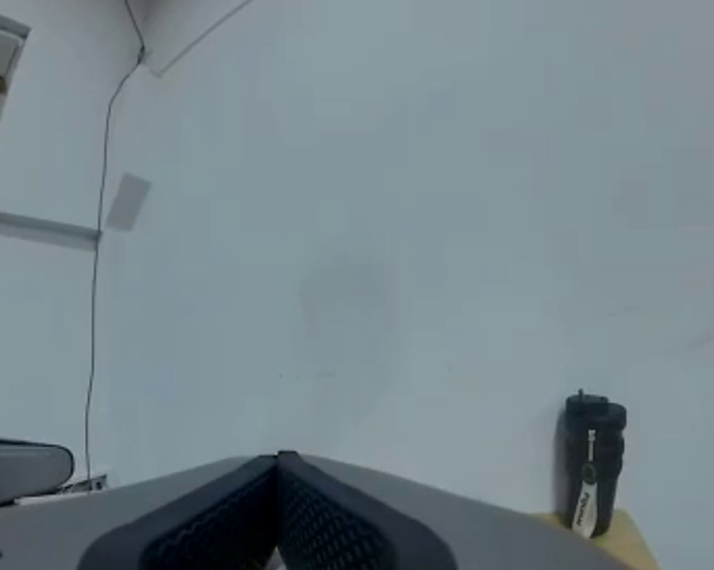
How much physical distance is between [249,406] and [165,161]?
783mm

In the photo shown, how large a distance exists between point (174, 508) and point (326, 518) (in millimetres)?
40

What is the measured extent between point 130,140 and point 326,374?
1005mm

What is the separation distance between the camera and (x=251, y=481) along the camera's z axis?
83 millimetres

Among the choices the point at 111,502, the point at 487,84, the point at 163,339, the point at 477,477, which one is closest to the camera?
the point at 111,502

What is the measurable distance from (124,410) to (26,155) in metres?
0.84

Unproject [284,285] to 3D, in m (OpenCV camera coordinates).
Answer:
(-0.146, 0.000, 0.636)

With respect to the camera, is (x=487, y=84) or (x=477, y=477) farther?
(x=487, y=84)

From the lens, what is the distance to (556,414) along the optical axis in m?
0.44

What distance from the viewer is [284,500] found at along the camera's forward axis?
90 mm

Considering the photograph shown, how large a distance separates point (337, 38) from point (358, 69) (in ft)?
0.41

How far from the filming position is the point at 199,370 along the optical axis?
0.70 meters

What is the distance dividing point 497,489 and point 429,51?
0.79 metres

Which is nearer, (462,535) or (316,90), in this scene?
(462,535)

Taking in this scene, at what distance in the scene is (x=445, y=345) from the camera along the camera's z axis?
20.17 inches

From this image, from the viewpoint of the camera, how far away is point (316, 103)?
25.56 inches

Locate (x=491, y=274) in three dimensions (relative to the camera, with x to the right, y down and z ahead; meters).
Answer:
(0.211, -0.017, 0.498)

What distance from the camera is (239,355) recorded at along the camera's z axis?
2.173 ft

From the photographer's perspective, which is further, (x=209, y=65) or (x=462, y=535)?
(x=209, y=65)

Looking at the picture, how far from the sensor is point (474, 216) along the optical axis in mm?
514

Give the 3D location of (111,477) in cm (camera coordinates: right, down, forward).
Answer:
(-71.3, 59.3, 67.4)

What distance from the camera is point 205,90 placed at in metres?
0.81

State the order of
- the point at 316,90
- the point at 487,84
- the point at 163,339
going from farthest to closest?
1. the point at 163,339
2. the point at 316,90
3. the point at 487,84
